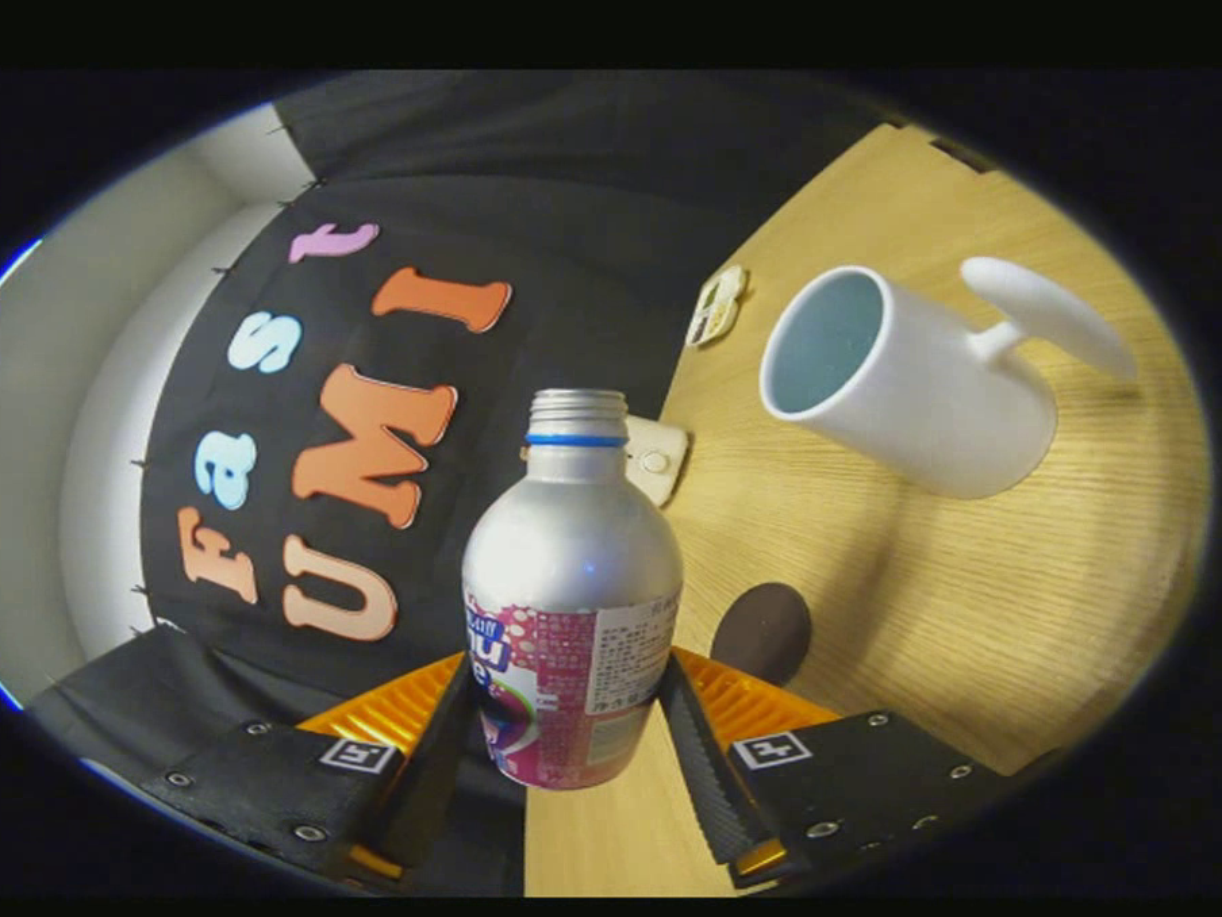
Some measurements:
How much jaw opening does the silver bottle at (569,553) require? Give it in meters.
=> About 0.058m.
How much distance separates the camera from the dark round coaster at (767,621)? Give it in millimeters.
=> About 244mm.
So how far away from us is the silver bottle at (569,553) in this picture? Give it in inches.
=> About 4.1in.
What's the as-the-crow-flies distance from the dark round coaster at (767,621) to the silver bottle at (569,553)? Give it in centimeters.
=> About 20.4cm.
